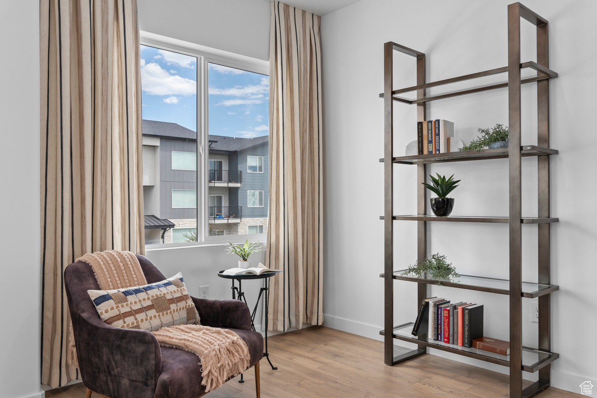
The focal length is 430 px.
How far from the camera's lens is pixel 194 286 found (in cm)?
323

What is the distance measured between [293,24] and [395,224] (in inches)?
76.1

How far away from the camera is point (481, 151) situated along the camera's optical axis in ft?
8.31

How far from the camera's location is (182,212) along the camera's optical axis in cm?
330

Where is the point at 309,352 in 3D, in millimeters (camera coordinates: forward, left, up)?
(3232, -82, -1149)

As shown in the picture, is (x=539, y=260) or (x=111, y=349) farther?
(x=539, y=260)

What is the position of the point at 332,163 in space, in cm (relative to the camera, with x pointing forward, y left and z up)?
(390, -31, 32)

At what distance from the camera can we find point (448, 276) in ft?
9.15

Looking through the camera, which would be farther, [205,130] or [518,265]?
[205,130]

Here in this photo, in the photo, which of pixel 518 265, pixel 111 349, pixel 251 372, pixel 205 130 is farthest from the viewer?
pixel 205 130

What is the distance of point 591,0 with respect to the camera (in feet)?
8.04

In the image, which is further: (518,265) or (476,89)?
(476,89)

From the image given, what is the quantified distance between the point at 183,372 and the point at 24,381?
1.04 metres

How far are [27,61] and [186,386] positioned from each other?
1.87 metres

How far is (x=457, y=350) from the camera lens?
2619mm

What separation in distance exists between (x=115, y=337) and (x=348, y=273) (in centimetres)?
225

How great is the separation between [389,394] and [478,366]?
2.62 feet

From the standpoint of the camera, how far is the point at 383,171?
3504 mm

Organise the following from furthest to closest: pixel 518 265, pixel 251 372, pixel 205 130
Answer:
pixel 205 130 → pixel 251 372 → pixel 518 265

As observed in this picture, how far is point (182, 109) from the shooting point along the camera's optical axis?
3312 millimetres

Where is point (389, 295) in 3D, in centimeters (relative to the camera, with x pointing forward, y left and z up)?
(297, -63, -66)

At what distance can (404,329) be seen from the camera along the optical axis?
3096 millimetres

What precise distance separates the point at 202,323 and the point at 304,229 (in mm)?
1534
